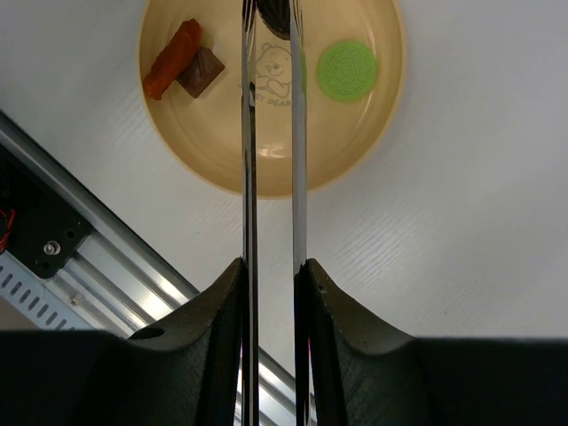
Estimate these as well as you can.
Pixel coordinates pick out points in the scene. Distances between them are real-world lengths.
**Question:** Between the spot at pixel (87, 20) and the spot at pixel (331, 84), what's the distance?
**Answer:** ~8.1 inches

**Question:** What distance is there between the spot at pixel (475, 312) and the spot at pixel (445, 240)?
**Answer:** ~2.9 inches

**Question:** Depth reading at the spot at pixel (87, 20)?
**Answer:** ~11.1 inches

**Question:** Is the camera closer to the spot at pixel (280, 408) than to the spot at pixel (331, 84)?
**Answer:** no

**Question:** What's the distance from my viewpoint to the spot at pixel (475, 312)?
**Answer:** ~12.1 inches

**Question:** how far apart the spot at pixel (307, 229) and the spot at pixel (280, 408)
**Answer:** ~7.1 inches

**Question:** Report the depth value at the spot at pixel (540, 303).
**Answer:** ~11.9 inches

